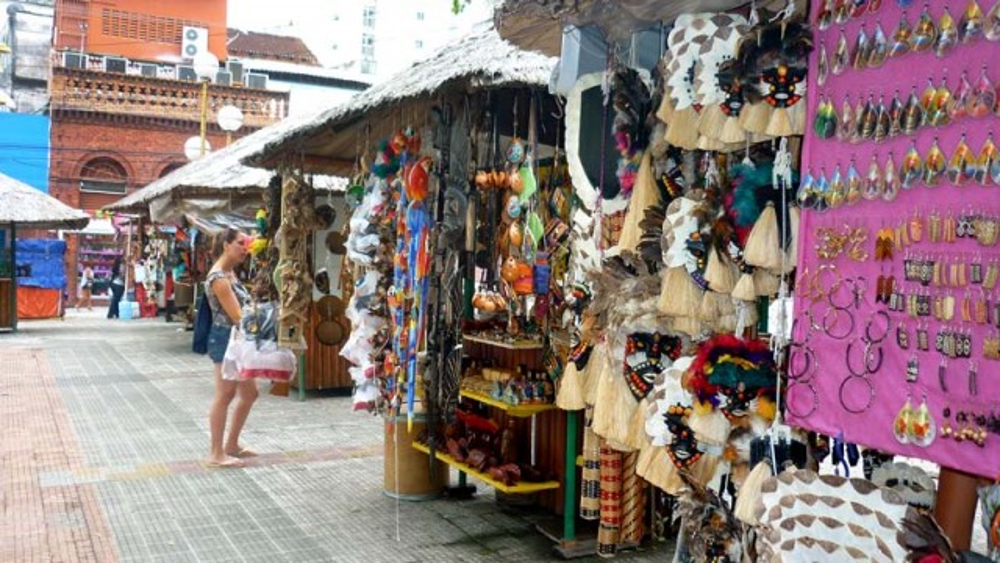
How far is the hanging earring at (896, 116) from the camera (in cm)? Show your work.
Endpoints: (897, 91), (892, 136)
Real size ≈ 11.8 cm
Size in pixels = √((897 - 892)² + (136 - 91)²) = 45 px
Focal length ≈ 860 px
Depth = focal length × real size / size in pixels = 860 × 11.8 / 45 = 225.5 cm
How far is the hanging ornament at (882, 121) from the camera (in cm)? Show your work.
Endpoints: (883, 97), (877, 140)
Real size ≈ 11.4 cm
Size in pixels = √((883 - 877)² + (140 - 97)²) = 43 px
Depth = focal length × real size / size in pixels = 860 × 11.4 / 43 = 228.0 cm
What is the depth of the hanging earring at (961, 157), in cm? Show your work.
Endpoints: (965, 137), (954, 184)
Real size ≈ 11.4 cm
Size in pixels = √((965 - 954)² + (184 - 137)²) = 48 px
Depth = focal length × real size / size in pixels = 860 × 11.4 / 48 = 204.2 cm
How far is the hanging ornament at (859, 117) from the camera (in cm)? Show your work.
Endpoints: (861, 97), (855, 142)
Real size ≈ 12.1 cm
Size in pixels = √((861 - 855)² + (142 - 97)²) = 45 px
Depth = focal length × real size / size in pixels = 860 × 12.1 / 45 = 231.2 cm
